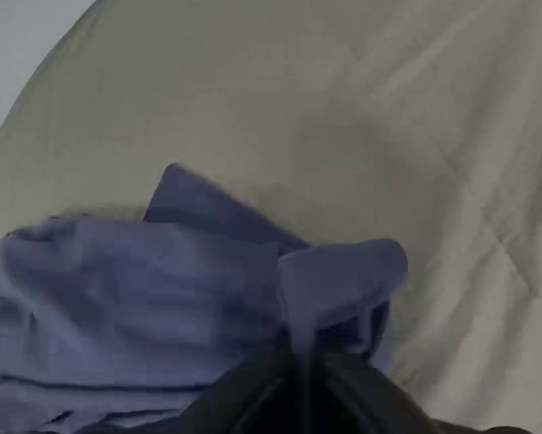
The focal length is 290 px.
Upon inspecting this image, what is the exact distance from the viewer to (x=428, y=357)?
0.102 meters

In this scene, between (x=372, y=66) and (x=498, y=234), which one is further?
(x=372, y=66)

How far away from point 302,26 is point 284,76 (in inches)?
1.91

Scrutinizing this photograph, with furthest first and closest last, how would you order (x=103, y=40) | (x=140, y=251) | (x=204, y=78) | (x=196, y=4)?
(x=103, y=40), (x=196, y=4), (x=204, y=78), (x=140, y=251)

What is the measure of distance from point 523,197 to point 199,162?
0.590 ft

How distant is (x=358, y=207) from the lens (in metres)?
0.130

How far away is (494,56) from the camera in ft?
0.376

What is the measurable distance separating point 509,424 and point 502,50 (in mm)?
203

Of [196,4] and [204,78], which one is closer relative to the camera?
[204,78]

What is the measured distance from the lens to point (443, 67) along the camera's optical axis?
126 mm

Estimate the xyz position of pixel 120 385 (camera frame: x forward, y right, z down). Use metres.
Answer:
(0.158, -0.105, 0.112)

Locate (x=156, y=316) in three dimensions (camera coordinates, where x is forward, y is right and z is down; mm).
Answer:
(159, -70, 59)

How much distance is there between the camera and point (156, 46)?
0.244 meters

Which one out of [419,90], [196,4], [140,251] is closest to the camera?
[419,90]

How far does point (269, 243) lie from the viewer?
143mm

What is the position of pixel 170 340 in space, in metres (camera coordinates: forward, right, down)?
(0.152, -0.059, 0.071)

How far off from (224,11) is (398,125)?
0.197 m

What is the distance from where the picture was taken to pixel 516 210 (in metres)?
0.099

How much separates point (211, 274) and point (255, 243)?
0.029 metres

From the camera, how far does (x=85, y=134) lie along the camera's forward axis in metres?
0.251

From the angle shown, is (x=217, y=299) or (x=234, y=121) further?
(x=234, y=121)

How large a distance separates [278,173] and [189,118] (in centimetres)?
8.5

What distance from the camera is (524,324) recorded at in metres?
0.088
